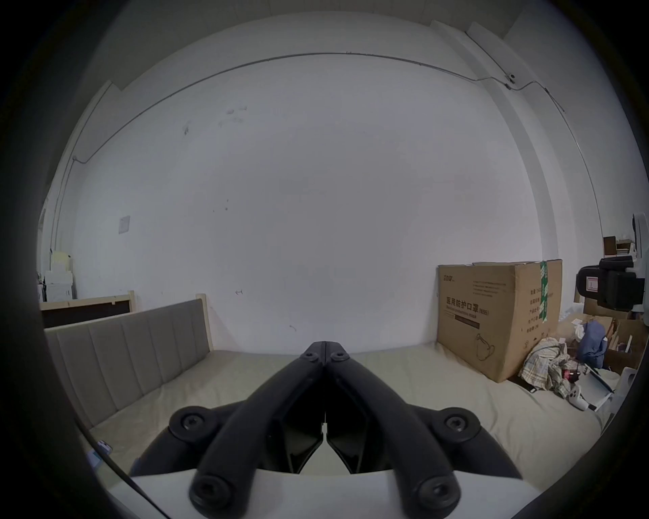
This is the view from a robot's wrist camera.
- Find the distance between the spot at pixel (x=241, y=178) and the camera. Answer in a sentence.
- It's roughly 112.9 cm from the lens.
- How much farther into the scene does the spot at pixel (x=237, y=224) lie than the spot at pixel (x=465, y=336)? Answer in a sentence.
- The spot at pixel (x=237, y=224) is 35.8 cm farther back.
- Tell me the distance from the viewpoint to the spot at pixel (x=339, y=151). Tell me briefly.
- Somewhere near 112.2 cm.
